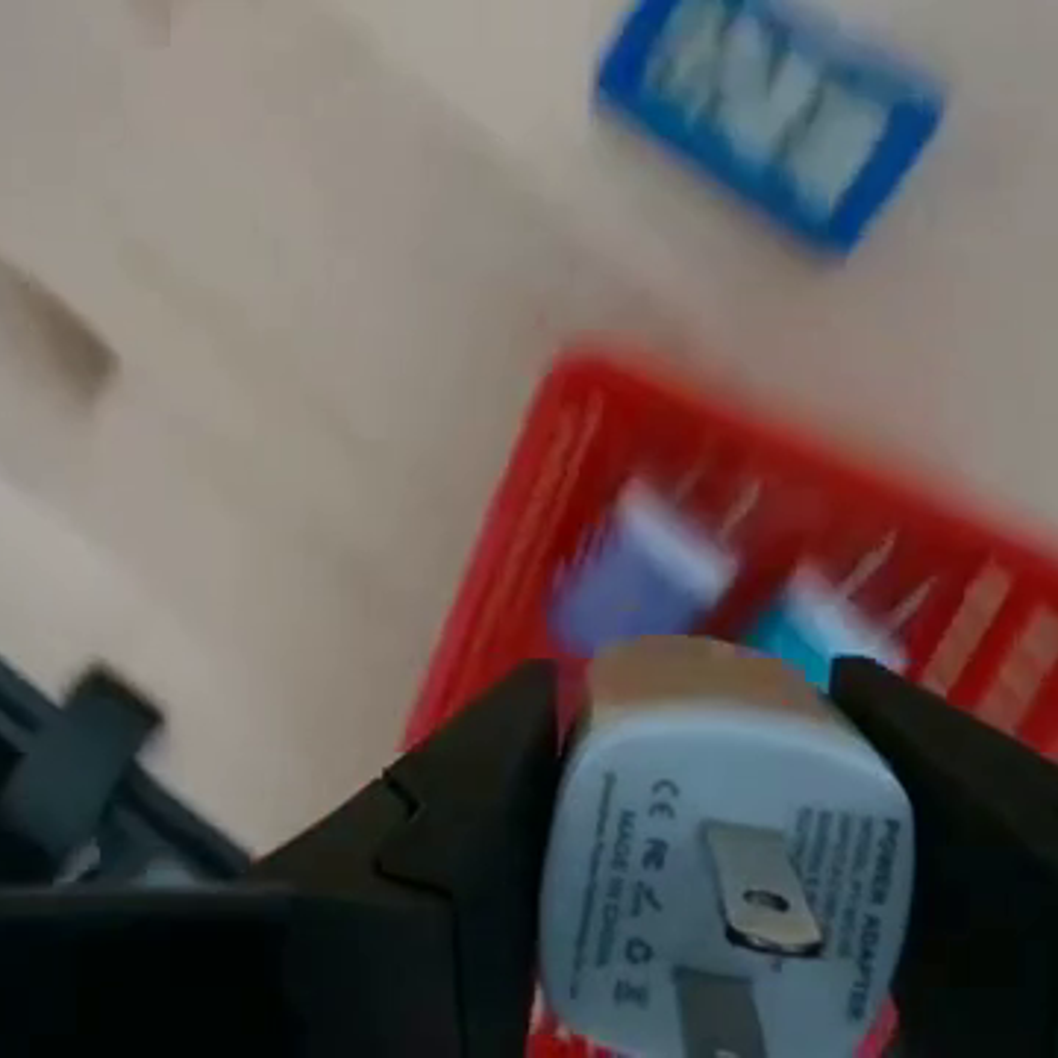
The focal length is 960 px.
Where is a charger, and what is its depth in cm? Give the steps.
Position in the image: (727, 877)
Edge pixels: (553, 829), (908, 880)
Apparent size = √((908 - 553)² + (880 - 829)²) = 359 px
Real size ≈ 2.9 cm
Distance = focal length · real size / apparent size = 960 · 2.9 / 359 = 7.8 cm
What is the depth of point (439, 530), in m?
0.232
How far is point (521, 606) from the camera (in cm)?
23.3
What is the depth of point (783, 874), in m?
0.074
